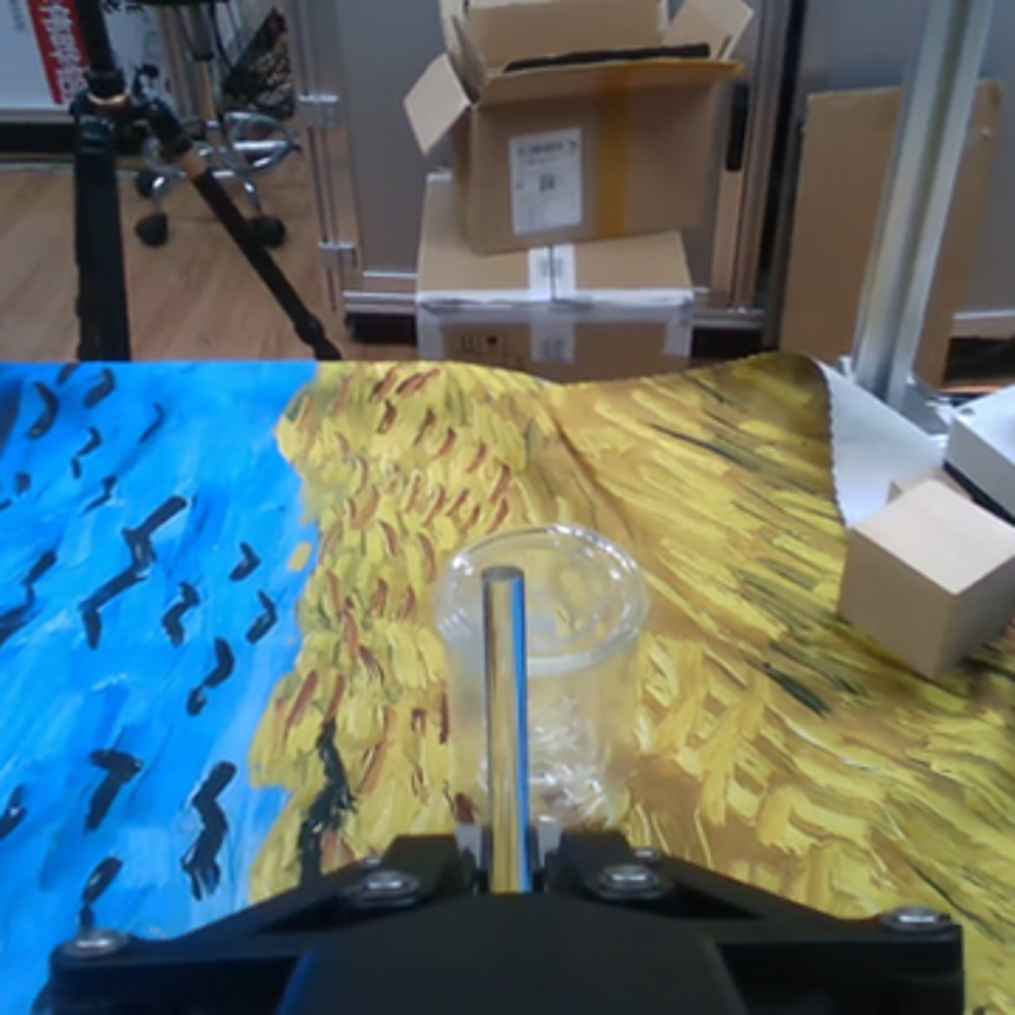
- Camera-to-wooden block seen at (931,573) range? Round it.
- approx. 58 cm
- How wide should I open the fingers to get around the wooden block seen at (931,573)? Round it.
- approx. 9 cm
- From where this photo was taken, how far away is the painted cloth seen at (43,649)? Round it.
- approx. 62 cm
